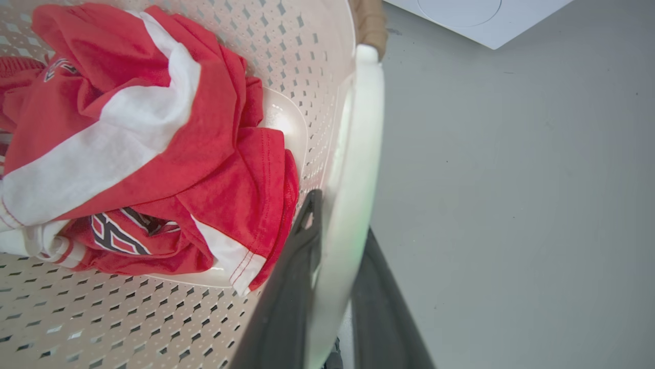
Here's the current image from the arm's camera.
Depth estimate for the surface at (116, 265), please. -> 21.4 centimeters.
